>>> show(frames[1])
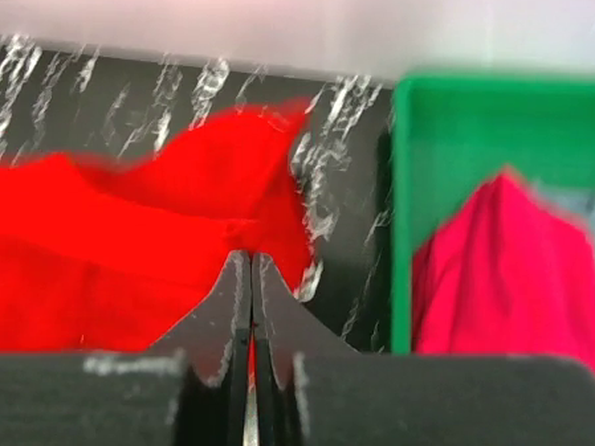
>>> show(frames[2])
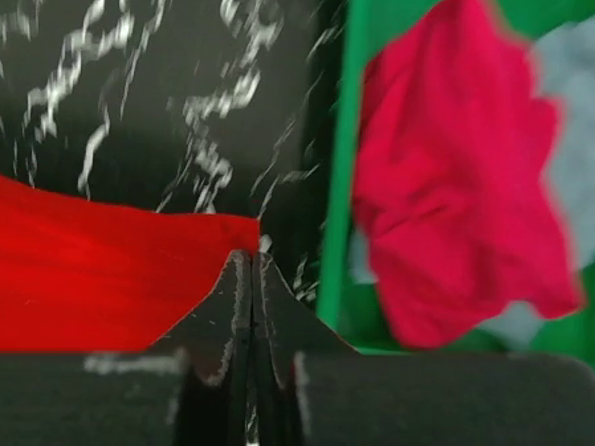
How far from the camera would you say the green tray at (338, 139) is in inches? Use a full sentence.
The green tray at (338, 139) appears at a camera distance of 13.7 inches.
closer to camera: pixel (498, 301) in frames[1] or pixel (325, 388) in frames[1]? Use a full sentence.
Looking at pixel (498, 301) in frames[1] and pixel (325, 388) in frames[1], the camera sits closer to pixel (325, 388) in frames[1].
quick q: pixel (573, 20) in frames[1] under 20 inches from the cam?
yep
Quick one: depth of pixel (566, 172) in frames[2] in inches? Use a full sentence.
The camera sees pixel (566, 172) in frames[2] at a depth of 15.6 inches.
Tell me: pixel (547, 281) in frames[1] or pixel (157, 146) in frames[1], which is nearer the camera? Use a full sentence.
Pixel (547, 281) in frames[1] and pixel (157, 146) in frames[1] differ in depth, and the closer of them is pixel (547, 281) in frames[1].
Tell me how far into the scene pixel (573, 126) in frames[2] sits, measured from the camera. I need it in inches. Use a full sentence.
Measured from the camera, pixel (573, 126) in frames[2] is 15.9 inches away.
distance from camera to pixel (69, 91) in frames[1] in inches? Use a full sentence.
The camera sees pixel (69, 91) in frames[1] at a depth of 20.2 inches.
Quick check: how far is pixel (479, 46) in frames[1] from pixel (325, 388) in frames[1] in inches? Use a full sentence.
Measured point to point, pixel (479, 46) in frames[1] and pixel (325, 388) in frames[1] are 18.5 inches apart.
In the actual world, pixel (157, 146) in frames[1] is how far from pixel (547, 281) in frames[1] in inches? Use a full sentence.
A straight line from pixel (157, 146) in frames[1] to pixel (547, 281) in frames[1] would be 13.8 inches long.
